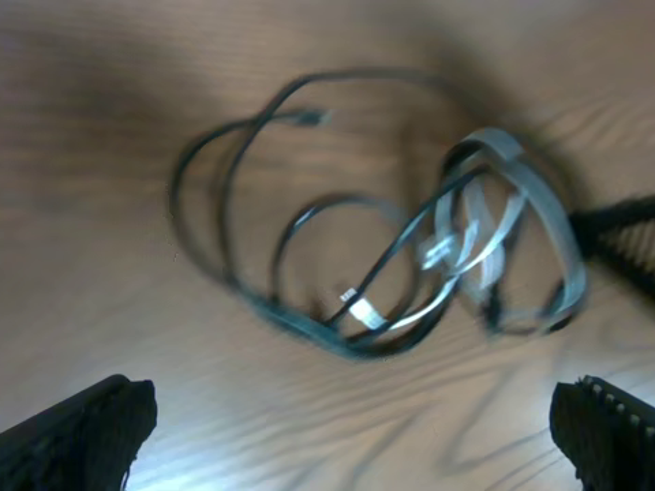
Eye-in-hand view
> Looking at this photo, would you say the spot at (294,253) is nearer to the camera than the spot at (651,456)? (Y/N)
N
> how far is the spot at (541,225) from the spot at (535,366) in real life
13.6 centimetres
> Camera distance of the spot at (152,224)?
26.5 centimetres
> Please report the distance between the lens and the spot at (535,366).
38.5 centimetres
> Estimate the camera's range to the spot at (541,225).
42.4 centimetres
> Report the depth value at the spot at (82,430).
7.3 centimetres
